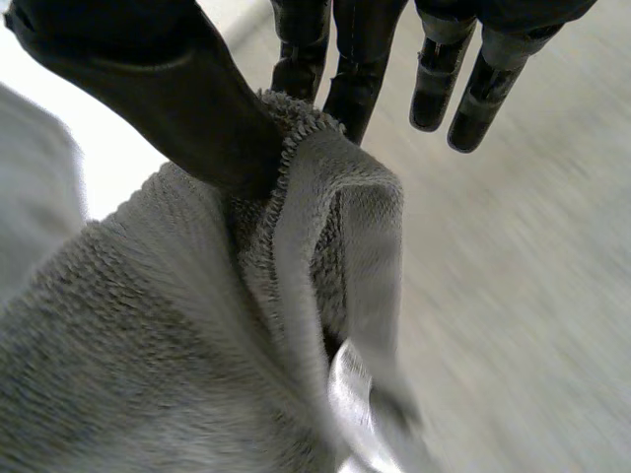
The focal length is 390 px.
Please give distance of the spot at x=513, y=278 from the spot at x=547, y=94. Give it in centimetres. 26.6
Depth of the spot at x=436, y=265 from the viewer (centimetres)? 57.3
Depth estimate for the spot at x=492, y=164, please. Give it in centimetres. 56.2
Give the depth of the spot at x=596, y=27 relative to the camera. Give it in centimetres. 53.0
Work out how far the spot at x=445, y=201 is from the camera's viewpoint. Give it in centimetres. 58.5
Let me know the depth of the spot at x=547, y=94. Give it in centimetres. 54.4
